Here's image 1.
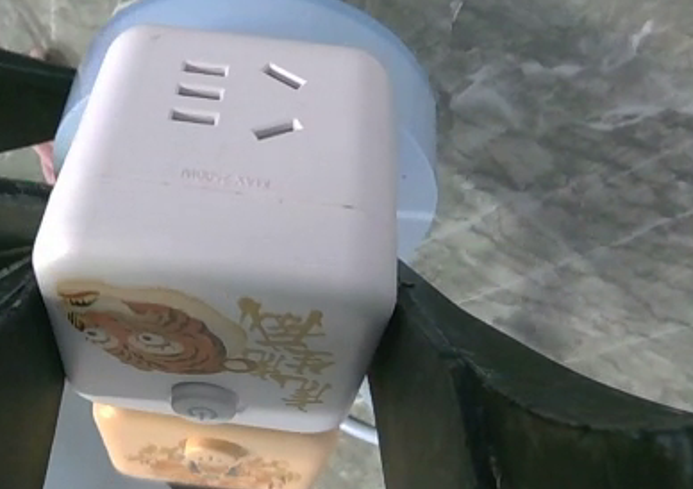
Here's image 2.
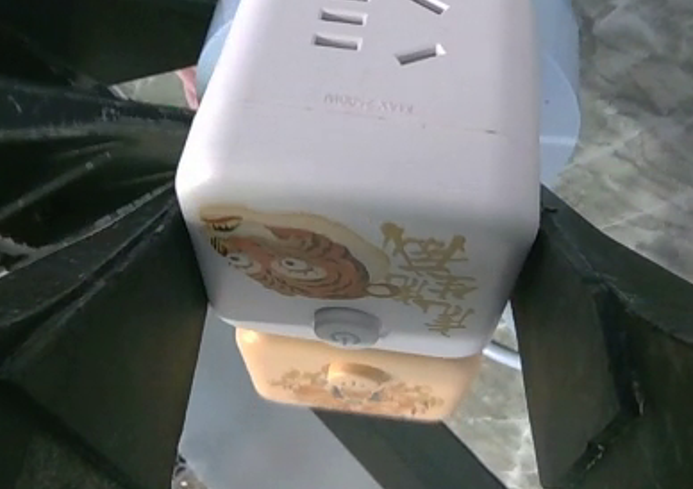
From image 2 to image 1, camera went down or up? up
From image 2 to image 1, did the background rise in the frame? no
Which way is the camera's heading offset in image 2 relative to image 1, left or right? left
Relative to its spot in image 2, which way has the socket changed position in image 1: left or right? left
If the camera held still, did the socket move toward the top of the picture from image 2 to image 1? no
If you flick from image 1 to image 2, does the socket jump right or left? right
